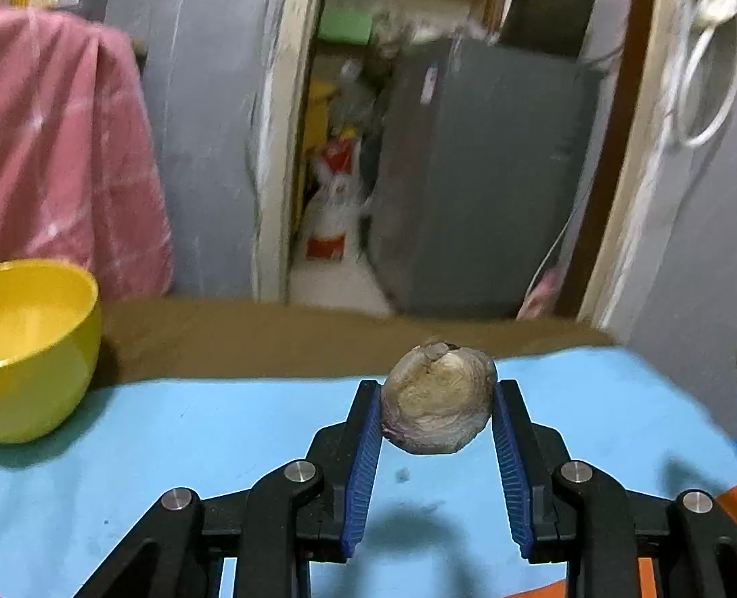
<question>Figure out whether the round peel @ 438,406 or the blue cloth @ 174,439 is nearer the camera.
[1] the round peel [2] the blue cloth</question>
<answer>[1] the round peel</answer>
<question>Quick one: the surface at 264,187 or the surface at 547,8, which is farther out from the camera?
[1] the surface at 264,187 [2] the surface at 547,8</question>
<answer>[2] the surface at 547,8</answer>
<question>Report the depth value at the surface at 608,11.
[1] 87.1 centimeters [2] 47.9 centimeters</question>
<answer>[1] 87.1 centimeters</answer>
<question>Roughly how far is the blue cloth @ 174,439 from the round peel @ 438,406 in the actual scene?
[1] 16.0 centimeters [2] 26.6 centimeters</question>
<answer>[1] 16.0 centimeters</answer>
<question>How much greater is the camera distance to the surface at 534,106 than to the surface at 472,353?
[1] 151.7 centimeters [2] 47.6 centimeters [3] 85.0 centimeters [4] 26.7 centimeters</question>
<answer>[3] 85.0 centimeters</answer>
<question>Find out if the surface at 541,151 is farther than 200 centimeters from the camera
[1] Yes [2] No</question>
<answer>[2] No</answer>
